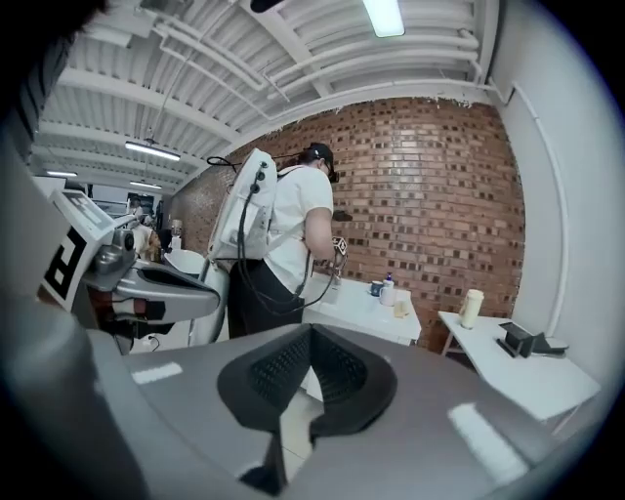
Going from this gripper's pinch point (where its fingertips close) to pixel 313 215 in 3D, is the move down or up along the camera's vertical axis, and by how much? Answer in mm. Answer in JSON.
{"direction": "up", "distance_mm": 171}

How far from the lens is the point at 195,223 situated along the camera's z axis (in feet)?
8.353

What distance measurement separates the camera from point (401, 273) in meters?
0.919

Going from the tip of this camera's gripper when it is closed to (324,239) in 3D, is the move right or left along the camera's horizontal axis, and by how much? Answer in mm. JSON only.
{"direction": "right", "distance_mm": 45}

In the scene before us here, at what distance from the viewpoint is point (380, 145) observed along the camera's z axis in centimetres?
97.2

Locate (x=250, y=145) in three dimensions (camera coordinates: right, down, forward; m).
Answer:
(-0.901, -1.459, 1.743)

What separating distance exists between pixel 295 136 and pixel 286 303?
5.458 feet

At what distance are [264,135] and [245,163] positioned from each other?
5.752ft

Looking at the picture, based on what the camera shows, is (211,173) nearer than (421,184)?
No

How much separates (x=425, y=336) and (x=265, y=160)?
1.388 metres

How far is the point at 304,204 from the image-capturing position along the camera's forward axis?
50.7cm

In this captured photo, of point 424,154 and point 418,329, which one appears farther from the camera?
point 424,154

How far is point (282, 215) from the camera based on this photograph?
0.511 m

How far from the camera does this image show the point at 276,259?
1.667ft

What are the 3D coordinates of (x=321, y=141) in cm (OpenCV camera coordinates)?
(7.2, -102.5, 121.6)

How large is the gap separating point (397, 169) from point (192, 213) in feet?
12.256

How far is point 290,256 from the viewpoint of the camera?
0.525 meters

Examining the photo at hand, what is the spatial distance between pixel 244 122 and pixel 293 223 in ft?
8.603

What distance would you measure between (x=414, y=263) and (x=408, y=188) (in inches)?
20.46

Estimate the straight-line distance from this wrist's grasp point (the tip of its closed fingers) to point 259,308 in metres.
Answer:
0.447

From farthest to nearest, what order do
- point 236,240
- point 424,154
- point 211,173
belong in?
point 211,173
point 424,154
point 236,240

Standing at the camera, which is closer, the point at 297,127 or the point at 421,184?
the point at 421,184

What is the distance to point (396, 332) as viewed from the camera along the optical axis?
48.3 centimetres

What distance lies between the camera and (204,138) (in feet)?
6.881

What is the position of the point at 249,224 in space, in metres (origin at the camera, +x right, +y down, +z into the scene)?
(-0.198, -0.076, 0.427)

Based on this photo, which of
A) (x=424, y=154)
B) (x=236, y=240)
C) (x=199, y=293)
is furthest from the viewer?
(x=424, y=154)

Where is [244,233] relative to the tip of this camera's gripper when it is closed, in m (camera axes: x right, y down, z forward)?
(-0.202, -0.098, 0.311)
